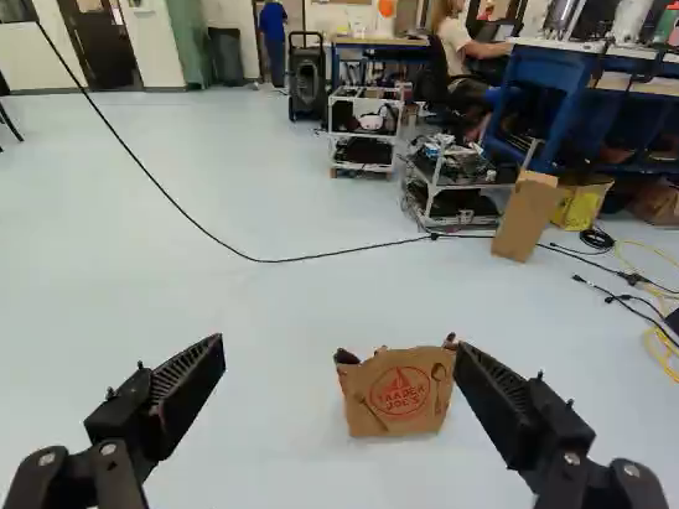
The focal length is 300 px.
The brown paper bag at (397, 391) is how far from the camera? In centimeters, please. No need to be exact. Close to 87 centimeters.
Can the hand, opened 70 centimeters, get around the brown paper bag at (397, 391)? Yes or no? yes
